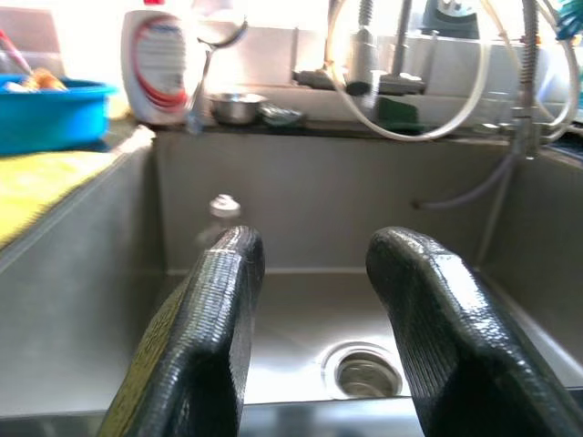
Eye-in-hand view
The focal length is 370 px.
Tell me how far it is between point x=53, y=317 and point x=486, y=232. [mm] about 591 millimetres
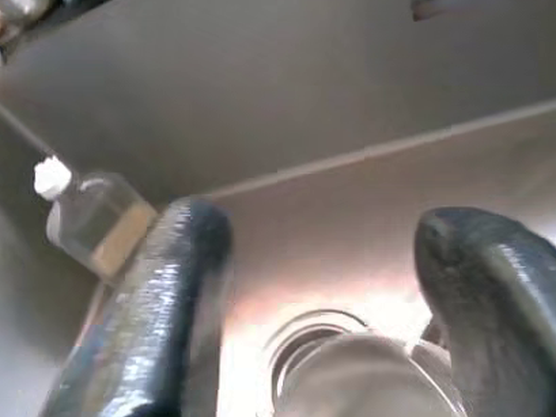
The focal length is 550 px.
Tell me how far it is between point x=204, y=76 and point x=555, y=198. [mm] about 287 millimetres
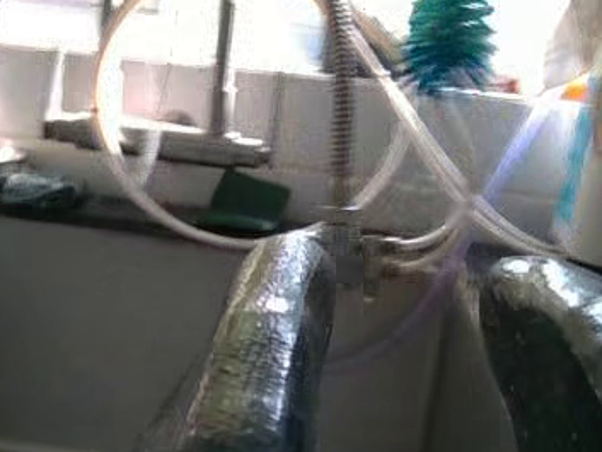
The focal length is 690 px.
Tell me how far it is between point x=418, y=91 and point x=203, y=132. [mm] about 197 millimetres
